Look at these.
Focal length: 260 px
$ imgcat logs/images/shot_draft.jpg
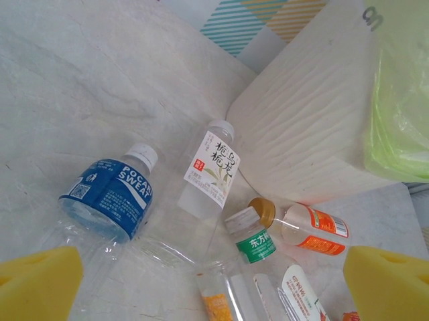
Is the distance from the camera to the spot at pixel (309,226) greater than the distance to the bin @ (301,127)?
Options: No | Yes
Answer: Yes
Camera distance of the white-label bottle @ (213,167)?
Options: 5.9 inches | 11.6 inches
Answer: 11.6 inches
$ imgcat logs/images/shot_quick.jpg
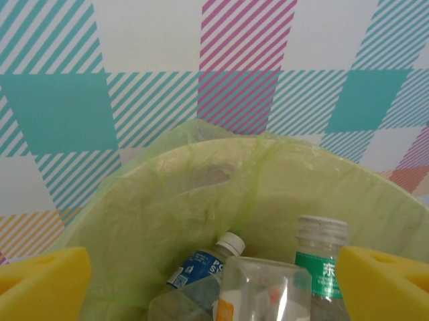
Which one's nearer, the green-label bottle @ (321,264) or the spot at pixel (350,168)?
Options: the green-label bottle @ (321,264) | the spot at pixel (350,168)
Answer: the green-label bottle @ (321,264)
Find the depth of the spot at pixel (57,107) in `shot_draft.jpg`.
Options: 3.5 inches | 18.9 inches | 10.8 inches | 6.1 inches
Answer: 10.8 inches
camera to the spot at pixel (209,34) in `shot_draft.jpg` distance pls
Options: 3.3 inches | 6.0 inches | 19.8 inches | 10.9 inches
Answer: 19.8 inches
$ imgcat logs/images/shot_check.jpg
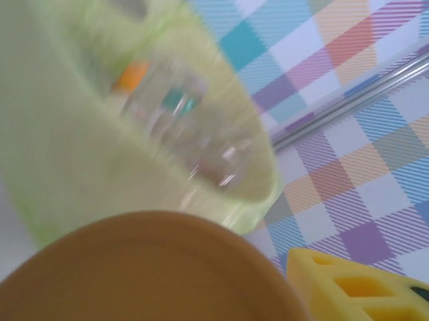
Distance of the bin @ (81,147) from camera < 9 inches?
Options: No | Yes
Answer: Yes
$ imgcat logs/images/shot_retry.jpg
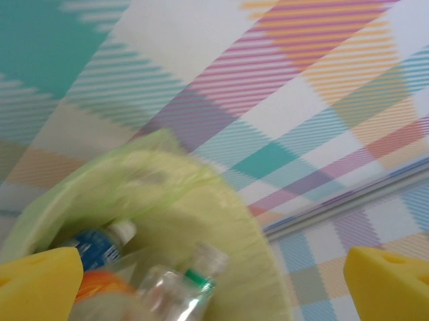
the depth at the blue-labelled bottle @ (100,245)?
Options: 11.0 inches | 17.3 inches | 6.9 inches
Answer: 11.0 inches
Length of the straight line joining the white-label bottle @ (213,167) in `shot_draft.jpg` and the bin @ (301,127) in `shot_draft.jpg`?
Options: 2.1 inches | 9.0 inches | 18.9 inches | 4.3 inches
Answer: 4.3 inches
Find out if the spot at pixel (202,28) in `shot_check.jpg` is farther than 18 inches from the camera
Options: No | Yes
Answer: No
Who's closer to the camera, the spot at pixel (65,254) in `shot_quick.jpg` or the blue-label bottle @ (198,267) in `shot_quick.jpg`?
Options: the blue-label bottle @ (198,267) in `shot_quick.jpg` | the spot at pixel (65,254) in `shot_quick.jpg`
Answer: the spot at pixel (65,254) in `shot_quick.jpg`
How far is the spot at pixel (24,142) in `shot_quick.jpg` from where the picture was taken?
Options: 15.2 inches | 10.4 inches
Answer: 10.4 inches
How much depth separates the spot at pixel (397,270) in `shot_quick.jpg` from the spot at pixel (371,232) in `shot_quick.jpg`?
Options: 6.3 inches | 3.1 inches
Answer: 6.3 inches
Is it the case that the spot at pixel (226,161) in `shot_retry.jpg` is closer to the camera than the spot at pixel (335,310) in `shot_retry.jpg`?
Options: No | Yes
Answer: Yes
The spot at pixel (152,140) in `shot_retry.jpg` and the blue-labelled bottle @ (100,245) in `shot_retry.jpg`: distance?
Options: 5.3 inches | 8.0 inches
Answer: 5.3 inches
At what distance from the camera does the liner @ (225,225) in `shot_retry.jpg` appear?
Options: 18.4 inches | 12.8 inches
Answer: 12.8 inches
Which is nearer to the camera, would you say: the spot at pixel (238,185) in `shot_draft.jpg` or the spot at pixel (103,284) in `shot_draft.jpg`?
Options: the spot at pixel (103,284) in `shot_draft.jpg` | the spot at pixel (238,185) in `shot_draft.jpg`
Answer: the spot at pixel (103,284) in `shot_draft.jpg`
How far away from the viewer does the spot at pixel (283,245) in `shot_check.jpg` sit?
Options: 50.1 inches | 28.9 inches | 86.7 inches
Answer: 28.9 inches
